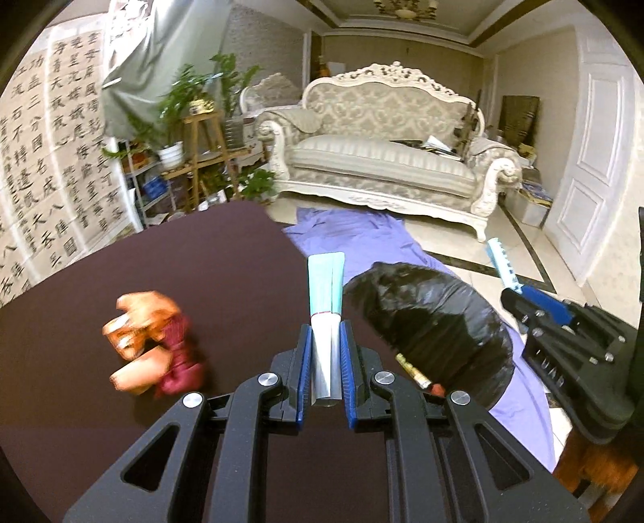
which is deeper the point at (x=346, y=293) or the point at (x=446, y=80)
(1) the point at (x=446, y=80)
(2) the point at (x=346, y=293)

(1) the point at (x=446, y=80)

Does the point at (x=281, y=388) lie farther from the camera than the point at (x=483, y=307)?
(1) Yes
(2) No

(2) No

What is the distance between the camera and the point at (x=268, y=114)?
(1) 966 millimetres
(2) 1445 millimetres
(3) 645 millimetres

(2) 1445 millimetres

Depth of the point at (x=459, y=321) from the viewer?
(1) 949 millimetres
(2) 217 millimetres
(3) 580 millimetres
(4) 355 millimetres

(4) 355 millimetres

At what distance from the camera does the point at (x=413, y=171) appear?
(1) 805 millimetres
(2) 1377 millimetres

(2) 1377 millimetres

how far the point at (x=459, y=321) from the point at (x=483, y=307)
(1) 102 millimetres
(2) 151 millimetres
(3) 69 millimetres
(4) 46 millimetres

(4) 46 millimetres

need distance the point at (x=346, y=293) to the point at (x=446, y=80)
(1) 5338 millimetres
(2) 10196 millimetres
(3) 1463 millimetres
(4) 2795 millimetres

(1) 5338 millimetres

